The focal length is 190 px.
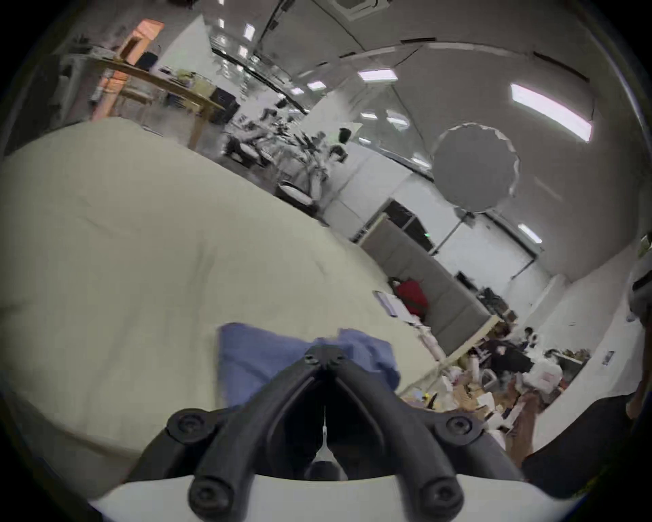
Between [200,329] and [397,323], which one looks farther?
[397,323]

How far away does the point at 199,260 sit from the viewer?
0.308m

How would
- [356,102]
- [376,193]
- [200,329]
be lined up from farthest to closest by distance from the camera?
[356,102]
[376,193]
[200,329]

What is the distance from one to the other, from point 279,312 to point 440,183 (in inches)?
72.87

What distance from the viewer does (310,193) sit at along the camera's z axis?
281.6cm

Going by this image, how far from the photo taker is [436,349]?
0.859 metres

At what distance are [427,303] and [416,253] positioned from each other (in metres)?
0.371

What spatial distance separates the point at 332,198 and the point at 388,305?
3189mm

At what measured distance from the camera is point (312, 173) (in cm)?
267.5

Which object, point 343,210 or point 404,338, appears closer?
point 404,338

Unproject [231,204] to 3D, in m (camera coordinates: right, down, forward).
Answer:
(-0.309, -0.186, 0.565)

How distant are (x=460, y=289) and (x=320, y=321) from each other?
1.002m

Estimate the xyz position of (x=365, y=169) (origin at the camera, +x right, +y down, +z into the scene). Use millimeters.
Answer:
(757, -1788, 3437)

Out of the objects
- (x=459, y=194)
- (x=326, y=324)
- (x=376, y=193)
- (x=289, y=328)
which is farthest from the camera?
(x=376, y=193)

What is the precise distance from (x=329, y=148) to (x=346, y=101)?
4.043m

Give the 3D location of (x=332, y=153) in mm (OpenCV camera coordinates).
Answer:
(88, -1516, 2433)

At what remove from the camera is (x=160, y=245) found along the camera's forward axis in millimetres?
252

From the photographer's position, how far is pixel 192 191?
433 millimetres

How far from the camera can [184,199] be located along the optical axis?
386mm

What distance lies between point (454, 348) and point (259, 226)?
47.33 inches

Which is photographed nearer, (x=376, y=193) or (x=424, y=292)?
(x=424, y=292)

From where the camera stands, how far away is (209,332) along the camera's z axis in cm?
23.0

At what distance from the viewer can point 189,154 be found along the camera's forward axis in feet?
1.871
